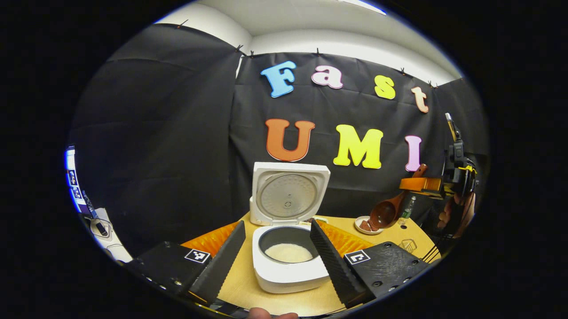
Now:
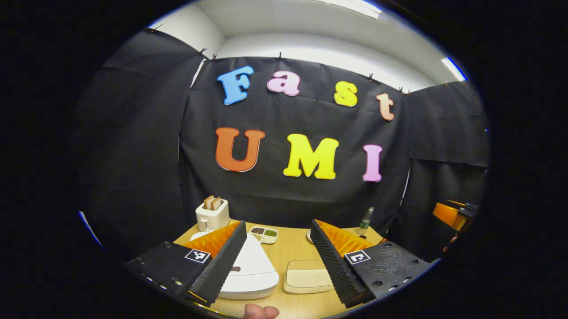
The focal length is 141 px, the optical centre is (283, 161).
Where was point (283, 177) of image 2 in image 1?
[333, 166]
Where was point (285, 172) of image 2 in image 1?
[335, 161]
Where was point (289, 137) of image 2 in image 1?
[338, 128]
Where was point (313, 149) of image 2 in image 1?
[360, 140]
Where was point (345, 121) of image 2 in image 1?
[386, 112]
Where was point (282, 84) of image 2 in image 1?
[326, 78]
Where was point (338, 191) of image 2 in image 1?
[384, 180]
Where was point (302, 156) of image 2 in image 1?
[350, 145]
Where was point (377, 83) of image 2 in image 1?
[409, 77]
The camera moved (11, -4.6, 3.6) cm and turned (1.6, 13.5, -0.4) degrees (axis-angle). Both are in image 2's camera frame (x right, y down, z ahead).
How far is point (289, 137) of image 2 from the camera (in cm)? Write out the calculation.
Same point in image 1: (338, 128)
Lens distortion: too large to triangulate
Depth by eye ~ 83.1 cm
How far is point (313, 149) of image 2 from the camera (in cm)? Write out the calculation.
Same point in image 1: (360, 140)
Lens distortion: too large to triangulate
Depth by eye ~ 83.5 cm
